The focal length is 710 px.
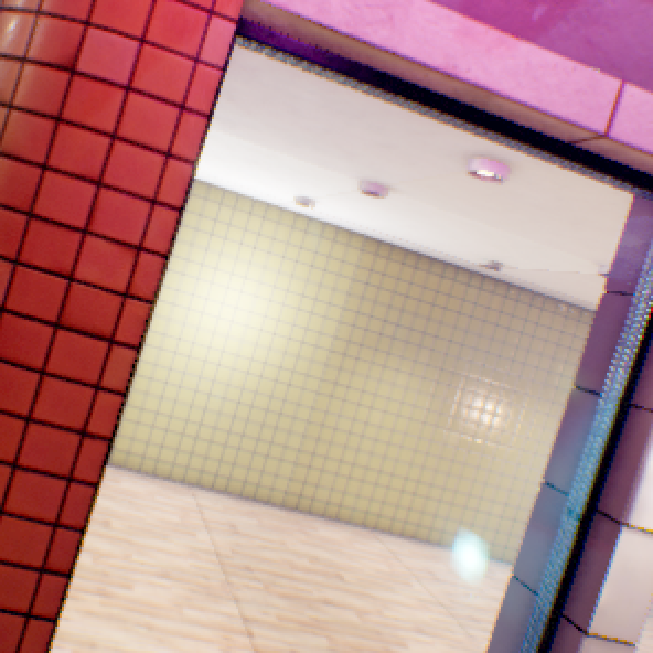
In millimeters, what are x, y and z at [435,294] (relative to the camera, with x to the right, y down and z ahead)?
(1634, -534, 11562)

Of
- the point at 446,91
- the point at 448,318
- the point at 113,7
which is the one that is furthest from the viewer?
the point at 448,318

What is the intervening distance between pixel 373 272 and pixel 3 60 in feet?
28.7

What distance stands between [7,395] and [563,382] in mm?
11110

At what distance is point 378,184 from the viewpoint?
22.1 ft

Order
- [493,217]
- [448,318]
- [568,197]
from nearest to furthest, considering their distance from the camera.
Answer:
[568,197] < [493,217] < [448,318]

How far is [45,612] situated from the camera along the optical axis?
9.15 ft

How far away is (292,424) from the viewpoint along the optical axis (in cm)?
1105

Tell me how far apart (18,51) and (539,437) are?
37.0ft

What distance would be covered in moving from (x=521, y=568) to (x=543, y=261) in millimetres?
5046

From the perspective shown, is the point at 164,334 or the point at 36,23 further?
the point at 164,334

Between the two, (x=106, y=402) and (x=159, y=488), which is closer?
(x=106, y=402)

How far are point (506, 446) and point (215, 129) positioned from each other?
8106mm

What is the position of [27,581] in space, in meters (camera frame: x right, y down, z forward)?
(-1.22, 1.03, 2.75)

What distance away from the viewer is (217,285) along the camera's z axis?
10.4 metres

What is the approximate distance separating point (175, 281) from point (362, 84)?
7.36m

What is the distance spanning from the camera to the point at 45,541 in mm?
2753

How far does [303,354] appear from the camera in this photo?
11.0 metres

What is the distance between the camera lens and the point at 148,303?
9.09ft

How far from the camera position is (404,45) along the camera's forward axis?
9.99 ft

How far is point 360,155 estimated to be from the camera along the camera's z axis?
5759 millimetres

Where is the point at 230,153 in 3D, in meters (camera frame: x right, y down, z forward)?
(-1.04, -1.83, 7.26)

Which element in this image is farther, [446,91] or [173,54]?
[446,91]
